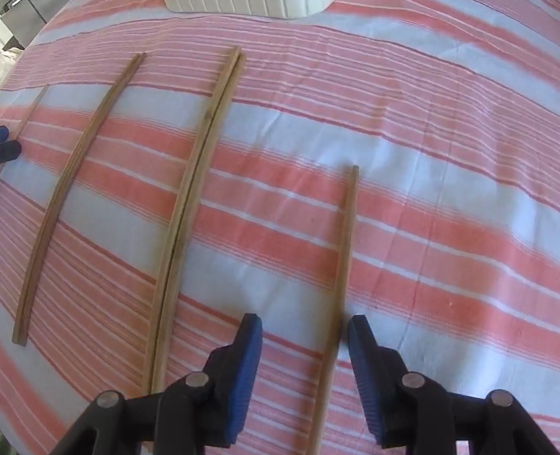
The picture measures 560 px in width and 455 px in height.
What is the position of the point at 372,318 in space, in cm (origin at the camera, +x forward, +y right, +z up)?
(11.9, 3.9, -3.8)

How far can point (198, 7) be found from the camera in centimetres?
20.0

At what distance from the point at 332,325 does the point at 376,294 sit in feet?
0.075

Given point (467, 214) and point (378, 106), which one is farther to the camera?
point (378, 106)

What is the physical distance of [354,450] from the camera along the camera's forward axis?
101 mm

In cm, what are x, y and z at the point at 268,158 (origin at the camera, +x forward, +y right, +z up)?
(14.9, -0.6, 3.5)

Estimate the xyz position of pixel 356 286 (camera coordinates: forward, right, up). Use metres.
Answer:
(0.125, 0.033, -0.025)

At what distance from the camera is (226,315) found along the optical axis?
0.129m

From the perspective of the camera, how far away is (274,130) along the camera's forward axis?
15.4 cm

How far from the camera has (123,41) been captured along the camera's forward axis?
0.215 metres

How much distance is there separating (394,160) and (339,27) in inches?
4.44

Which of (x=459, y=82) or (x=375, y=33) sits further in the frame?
(x=375, y=33)

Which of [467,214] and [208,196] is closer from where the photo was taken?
[467,214]

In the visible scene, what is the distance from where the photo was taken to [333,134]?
148 mm

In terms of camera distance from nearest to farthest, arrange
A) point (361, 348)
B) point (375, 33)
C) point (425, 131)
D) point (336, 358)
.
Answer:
point (361, 348)
point (336, 358)
point (425, 131)
point (375, 33)

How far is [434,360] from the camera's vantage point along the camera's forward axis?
0.108m

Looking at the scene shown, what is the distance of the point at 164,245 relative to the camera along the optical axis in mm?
144

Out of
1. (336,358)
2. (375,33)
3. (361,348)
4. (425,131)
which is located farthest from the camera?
(375,33)

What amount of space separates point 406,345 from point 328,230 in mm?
61

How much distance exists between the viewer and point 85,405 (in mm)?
123

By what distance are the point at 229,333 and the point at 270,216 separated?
0.184ft

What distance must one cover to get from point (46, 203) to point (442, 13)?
0.330m
